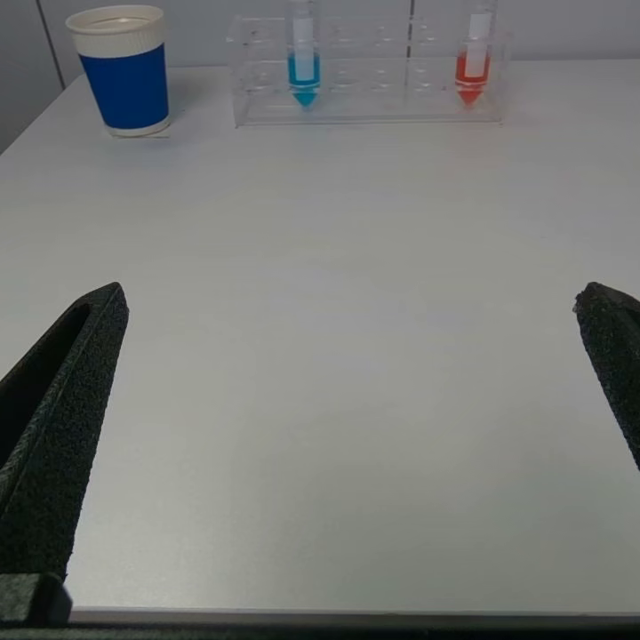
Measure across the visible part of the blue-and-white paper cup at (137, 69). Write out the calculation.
True size ≈ 6.5 cm
Endpoints: (87, 73), (165, 68)
Size in pixels = √((165 − 87)² + (73 − 68)²) = 78 px
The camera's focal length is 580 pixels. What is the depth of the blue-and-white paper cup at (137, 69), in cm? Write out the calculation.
Depth = focal length × true size ÷ size in pixels = 580 × 6.5 ÷ 78 = 48.3 cm
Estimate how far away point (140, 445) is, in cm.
25.6
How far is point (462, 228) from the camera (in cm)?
38.1
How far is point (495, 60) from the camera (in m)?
0.493
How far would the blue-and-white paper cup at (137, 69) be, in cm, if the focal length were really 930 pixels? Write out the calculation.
Depth = focal length × true size ÷ size in pixels = 930 × 6.5 ÷ 78 = 77.5 cm
